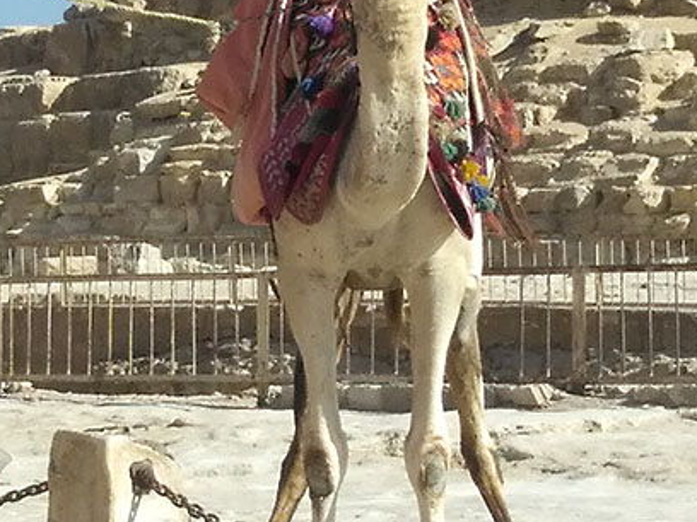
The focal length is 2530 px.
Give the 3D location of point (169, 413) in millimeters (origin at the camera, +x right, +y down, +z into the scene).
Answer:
(-1167, 1000, 16511)

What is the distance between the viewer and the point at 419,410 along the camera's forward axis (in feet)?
27.9

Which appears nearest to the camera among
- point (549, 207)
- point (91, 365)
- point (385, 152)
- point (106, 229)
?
point (385, 152)

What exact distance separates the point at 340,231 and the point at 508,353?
45.7 ft

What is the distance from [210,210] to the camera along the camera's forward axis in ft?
135

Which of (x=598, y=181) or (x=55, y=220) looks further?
(x=55, y=220)

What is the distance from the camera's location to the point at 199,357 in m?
22.2

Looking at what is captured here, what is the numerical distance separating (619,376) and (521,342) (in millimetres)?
4074

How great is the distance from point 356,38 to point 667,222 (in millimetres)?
25441

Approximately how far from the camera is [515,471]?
1376 centimetres

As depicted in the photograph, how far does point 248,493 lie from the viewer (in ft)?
43.6

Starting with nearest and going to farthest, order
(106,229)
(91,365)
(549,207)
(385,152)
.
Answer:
(385,152) < (91,365) < (549,207) < (106,229)

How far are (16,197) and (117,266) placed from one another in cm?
1745

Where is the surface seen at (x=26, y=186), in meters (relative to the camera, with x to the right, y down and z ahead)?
(-5.82, -1.34, 45.58)

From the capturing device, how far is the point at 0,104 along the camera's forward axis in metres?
56.0

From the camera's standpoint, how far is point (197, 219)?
41.1m

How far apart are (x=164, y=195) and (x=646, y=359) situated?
75.2ft

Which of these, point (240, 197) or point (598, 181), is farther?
point (598, 181)

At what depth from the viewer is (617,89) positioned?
134ft

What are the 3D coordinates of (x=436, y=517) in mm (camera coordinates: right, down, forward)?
(291, 850, 8371)

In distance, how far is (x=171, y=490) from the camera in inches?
198

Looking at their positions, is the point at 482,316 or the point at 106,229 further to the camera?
the point at 106,229

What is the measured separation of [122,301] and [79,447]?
18.5 metres
